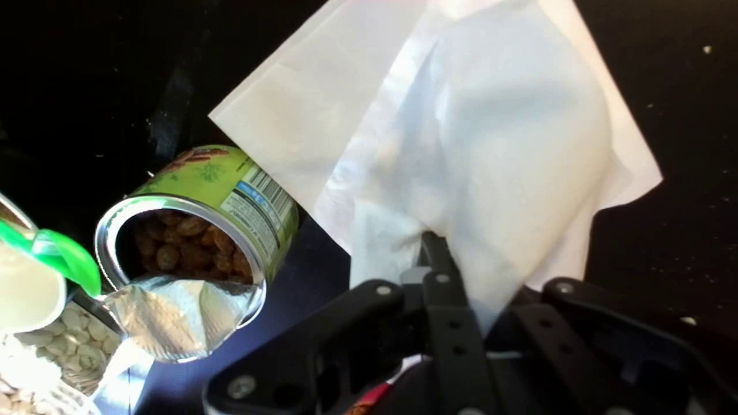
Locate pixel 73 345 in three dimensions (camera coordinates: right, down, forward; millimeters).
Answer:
(-220, 99, 311)

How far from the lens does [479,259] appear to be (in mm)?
128

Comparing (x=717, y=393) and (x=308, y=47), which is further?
(x=308, y=47)

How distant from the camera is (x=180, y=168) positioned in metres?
0.215

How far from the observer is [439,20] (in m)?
0.191

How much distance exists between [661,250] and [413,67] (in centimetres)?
17.4

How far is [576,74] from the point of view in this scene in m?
0.141

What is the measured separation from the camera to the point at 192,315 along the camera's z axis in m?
0.208

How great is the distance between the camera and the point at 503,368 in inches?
3.63

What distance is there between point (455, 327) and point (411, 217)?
0.074m

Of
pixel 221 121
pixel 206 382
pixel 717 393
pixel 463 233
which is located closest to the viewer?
pixel 717 393

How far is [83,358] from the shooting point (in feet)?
1.029

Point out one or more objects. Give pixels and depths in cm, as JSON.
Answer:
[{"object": "upright lime-green cylindrical can", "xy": [222, 176], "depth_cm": 21.4}]

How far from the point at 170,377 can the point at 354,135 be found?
0.292 meters

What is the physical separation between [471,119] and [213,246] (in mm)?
168

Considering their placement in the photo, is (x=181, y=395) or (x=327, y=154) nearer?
(x=327, y=154)

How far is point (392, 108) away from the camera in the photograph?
21.3 centimetres

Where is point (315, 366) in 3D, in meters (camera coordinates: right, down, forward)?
(-0.012, 0.034, 0.092)
